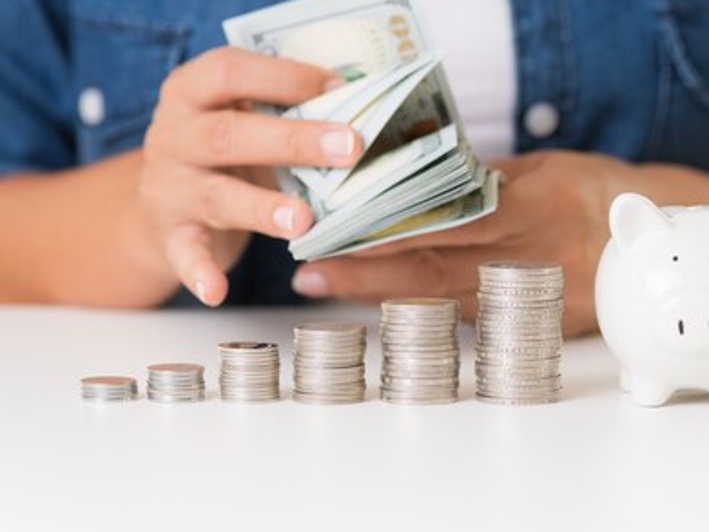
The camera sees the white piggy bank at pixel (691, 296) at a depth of 826 mm.
